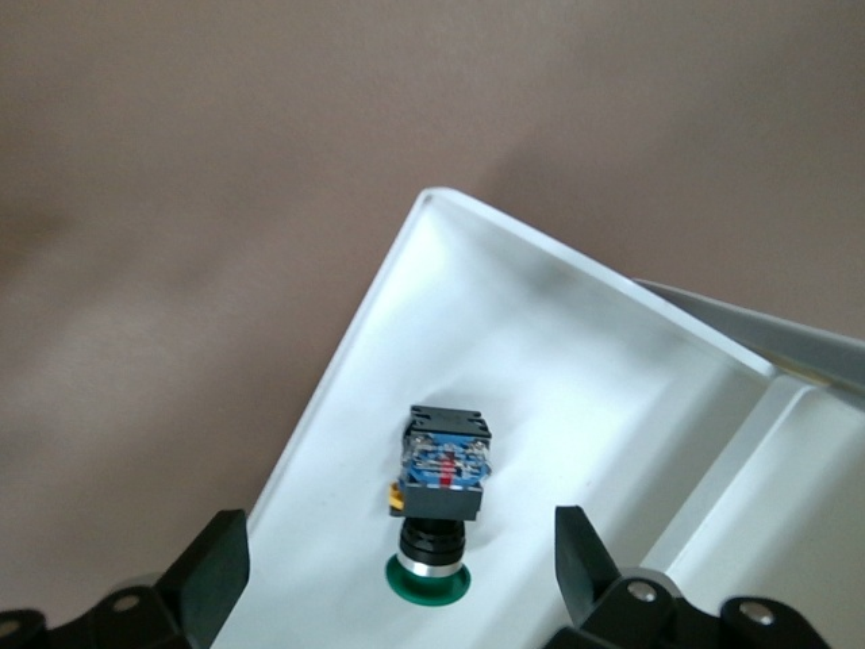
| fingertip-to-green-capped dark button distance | 5.9 cm. |
